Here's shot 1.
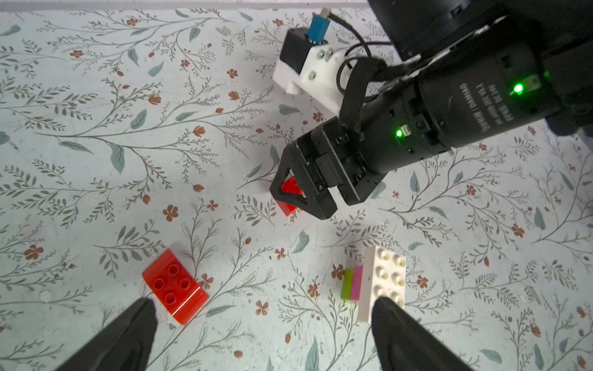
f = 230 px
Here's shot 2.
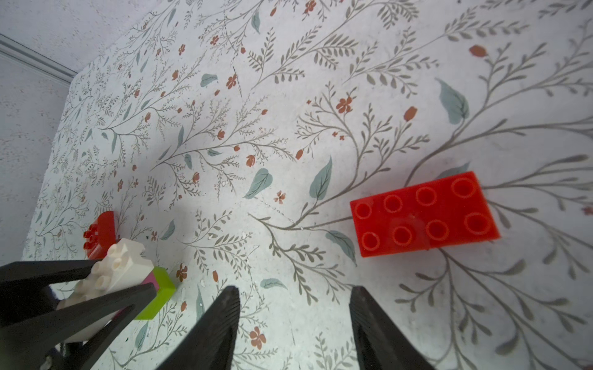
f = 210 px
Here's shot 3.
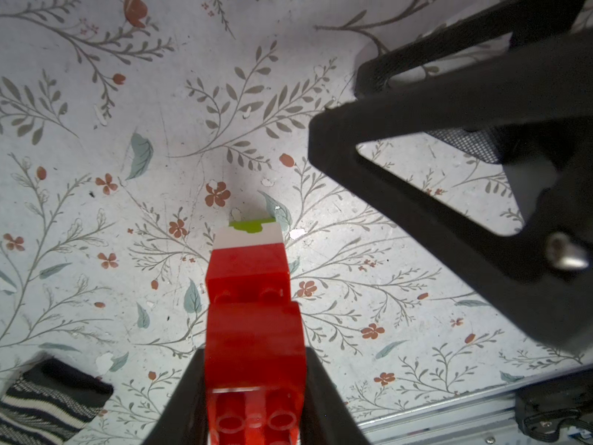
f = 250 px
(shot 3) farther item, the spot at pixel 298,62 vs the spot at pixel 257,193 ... The spot at pixel 257,193.
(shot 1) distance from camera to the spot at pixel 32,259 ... 0.193 metres.
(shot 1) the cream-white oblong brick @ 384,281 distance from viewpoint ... 0.226 metres.
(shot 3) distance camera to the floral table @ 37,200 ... 0.132 metres.
